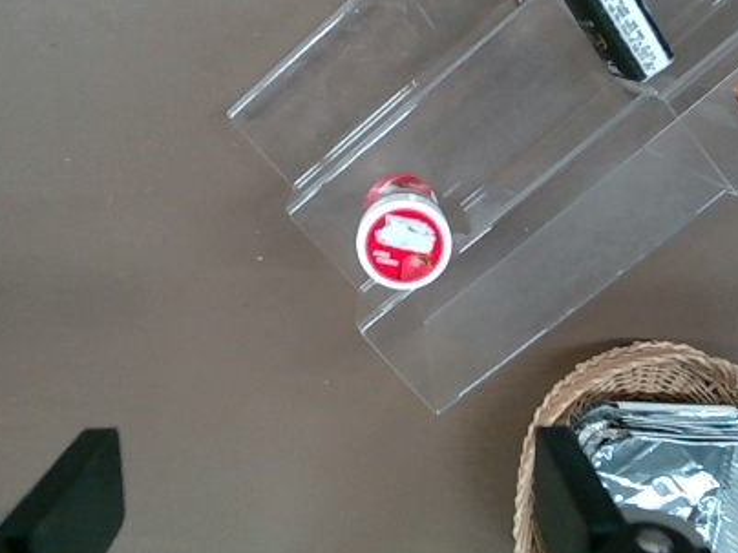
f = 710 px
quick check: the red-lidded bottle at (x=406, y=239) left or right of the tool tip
right

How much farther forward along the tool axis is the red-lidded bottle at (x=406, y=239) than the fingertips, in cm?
24.9

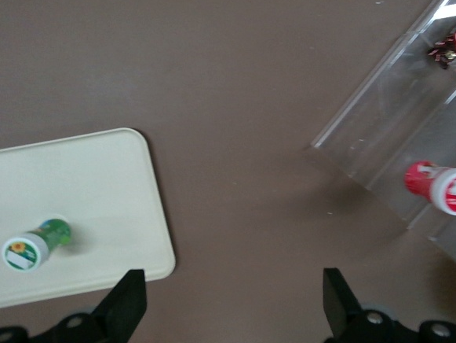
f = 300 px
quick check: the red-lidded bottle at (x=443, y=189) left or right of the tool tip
right

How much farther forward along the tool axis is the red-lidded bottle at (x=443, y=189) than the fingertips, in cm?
19.7

